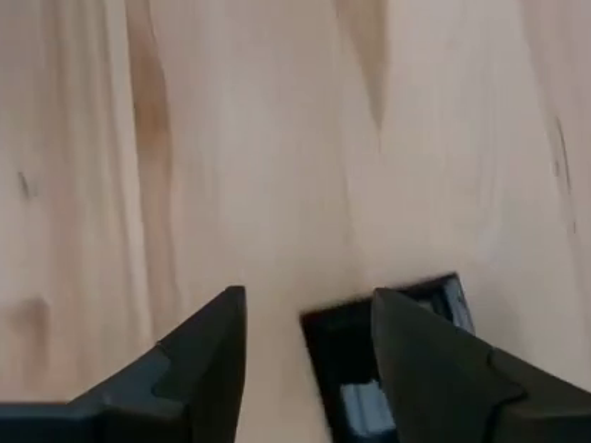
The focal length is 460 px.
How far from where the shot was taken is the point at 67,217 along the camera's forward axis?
202 mm

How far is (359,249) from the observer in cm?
20.5

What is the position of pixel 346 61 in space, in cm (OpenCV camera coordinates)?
(2.4, -7.5, 22.0)

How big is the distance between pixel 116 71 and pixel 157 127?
0.113 feet

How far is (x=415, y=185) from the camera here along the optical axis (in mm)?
211

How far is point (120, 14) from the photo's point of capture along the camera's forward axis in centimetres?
21.9

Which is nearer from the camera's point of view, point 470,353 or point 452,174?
point 470,353

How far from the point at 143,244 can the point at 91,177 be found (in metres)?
0.04

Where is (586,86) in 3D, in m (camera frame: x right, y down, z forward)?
(0.136, -0.063, 0.222)

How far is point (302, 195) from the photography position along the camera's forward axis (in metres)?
0.21

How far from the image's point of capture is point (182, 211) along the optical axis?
0.20 m

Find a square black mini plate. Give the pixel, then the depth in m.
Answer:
(349,355), 0.188 m

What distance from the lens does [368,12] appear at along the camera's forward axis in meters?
0.23

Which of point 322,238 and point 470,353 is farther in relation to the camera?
point 322,238

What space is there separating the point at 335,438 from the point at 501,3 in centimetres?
21.4

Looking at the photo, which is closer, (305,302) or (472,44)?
(305,302)

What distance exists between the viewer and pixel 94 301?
0.20 m

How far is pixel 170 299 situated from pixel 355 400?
88 mm
